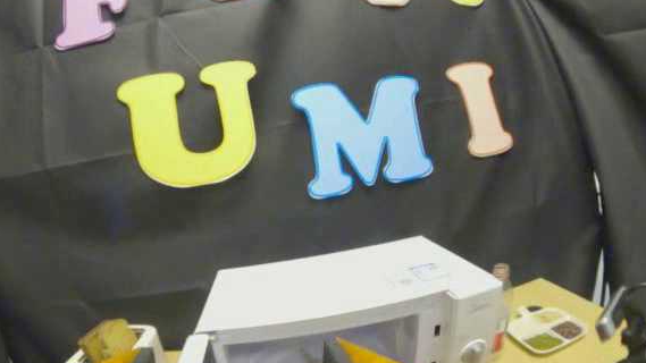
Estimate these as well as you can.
Say the depth of the spot at column 375, row 320. Measure in centimeters. No need to be exact. Number only. -> 46
Find the distance between the spot at column 90, row 340 and the camera. Measure in centimeters. No need to be exact. Number only. -> 47
the spot at column 379, row 231 further than 170 centimeters from cam
Yes or no? -> No
How far away from the viewer does the spot at column 233, row 168 sit, in centimeters? No need to be exact. Number only. -> 85
Checking: how far is the spot at column 238, row 118 from my camera right now, in centimeters? No need to be exact. Number only. -> 86
Is it more than 52 centimeters from the camera to the spot at column 177, row 312? Yes or no? -> Yes
What depth would a depth sensor at the camera report for the spot at column 134, row 93, in centimeters? No need to be exact. Number only. -> 79
